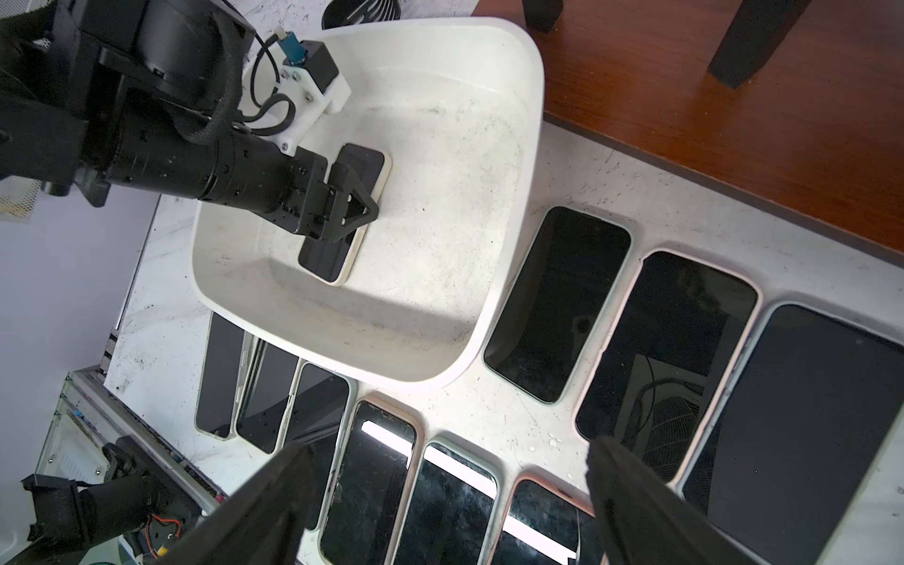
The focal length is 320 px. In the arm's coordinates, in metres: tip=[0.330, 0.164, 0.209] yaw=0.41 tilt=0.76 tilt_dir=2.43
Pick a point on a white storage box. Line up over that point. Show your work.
White storage box: at (444, 104)
Going straight down, the gripper lands at: (533, 389)
Offset right in the image ≈ -0.079 m
Offset up in the image ≈ 0.267 m
Image right, in the arm's axes = (cos(yaw), sin(yaw)) = (cos(0.41), sin(0.41)) = (0.917, 0.399)
Image up, in the arm's axes = (-sin(yaw), cos(yaw)) = (-0.399, 0.917)
Move = offset right × image right + offset up × image up = -0.079 × (0.917, 0.399) + 0.267 × (-0.399, 0.917) = (-0.179, 0.213) m
New position = tip + move = (0.330, 0.164) + (-0.179, 0.213) = (0.151, 0.377) m
Length of the move = √((-0.179)² + 0.213²) = 0.278 m
Lined up already (within 0.02 m)? 0.278 ≥ 0.02, so no
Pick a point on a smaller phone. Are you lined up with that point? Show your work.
Smaller phone: at (453, 495)
Going straight down, the gripper lands at: (533, 389)
Offset right in the image ≈ -0.072 m
Offset up in the image ≈ -0.085 m
Image right, in the arm's axes = (cos(yaw), sin(yaw)) = (cos(0.41), sin(0.41)) = (0.917, 0.399)
Image up, in the arm's axes = (-sin(yaw), cos(yaw)) = (-0.399, 0.917)
Move = offset right × image right + offset up × image up = -0.072 × (0.917, 0.399) + (-0.085) × (-0.399, 0.917) = (-0.032, -0.107) m
New position = tip + move = (0.330, 0.164) + (-0.032, -0.107) = (0.298, 0.057) m
Length of the move = √((-0.032)² + (-0.107)²) = 0.112 m
Lined up (within 0.02 m)? 0.112 ≥ 0.02, so no
